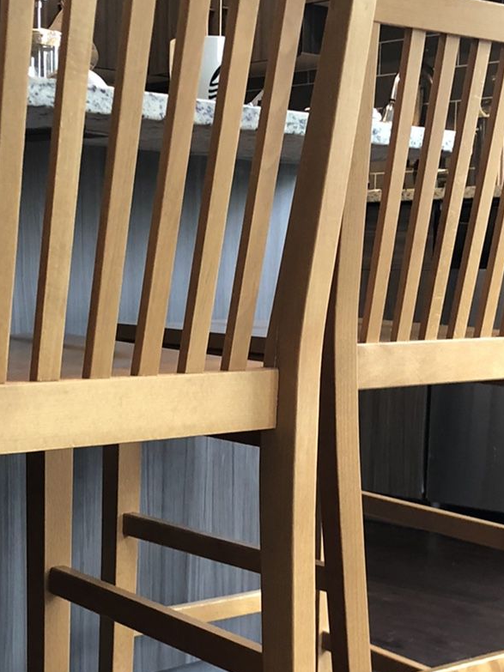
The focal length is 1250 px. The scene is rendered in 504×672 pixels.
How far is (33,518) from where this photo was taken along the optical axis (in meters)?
1.43

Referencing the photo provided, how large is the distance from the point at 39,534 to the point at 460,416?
87.7 inches

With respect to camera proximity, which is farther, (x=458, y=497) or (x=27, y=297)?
(x=458, y=497)

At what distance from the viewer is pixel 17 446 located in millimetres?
890

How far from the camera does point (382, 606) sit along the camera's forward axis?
2.63m

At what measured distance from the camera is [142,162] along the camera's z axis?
193 cm

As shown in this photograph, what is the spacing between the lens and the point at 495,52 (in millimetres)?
3646

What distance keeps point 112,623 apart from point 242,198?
0.73 m

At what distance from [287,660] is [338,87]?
47 cm

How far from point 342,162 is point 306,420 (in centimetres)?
21

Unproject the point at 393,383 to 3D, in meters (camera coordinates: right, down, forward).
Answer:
(0.16, 0.05, 1.41)

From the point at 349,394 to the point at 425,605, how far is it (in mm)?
1395

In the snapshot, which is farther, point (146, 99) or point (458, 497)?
point (458, 497)

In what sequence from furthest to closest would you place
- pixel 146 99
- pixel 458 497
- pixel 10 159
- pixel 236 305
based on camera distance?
pixel 458 497
pixel 146 99
pixel 236 305
pixel 10 159

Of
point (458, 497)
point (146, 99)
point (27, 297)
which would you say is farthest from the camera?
point (458, 497)

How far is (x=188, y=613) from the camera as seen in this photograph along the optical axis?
1.61 metres

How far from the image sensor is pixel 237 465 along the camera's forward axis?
2.12 meters

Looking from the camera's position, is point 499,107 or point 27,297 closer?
point 499,107

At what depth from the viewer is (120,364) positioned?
108cm

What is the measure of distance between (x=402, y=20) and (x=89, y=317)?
55 centimetres

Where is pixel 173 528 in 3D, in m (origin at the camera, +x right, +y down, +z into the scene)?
(-0.10, 0.25, 1.59)

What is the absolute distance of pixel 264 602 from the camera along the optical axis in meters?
1.05

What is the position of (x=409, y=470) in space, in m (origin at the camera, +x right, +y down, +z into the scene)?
(0.45, 0.39, 3.61)
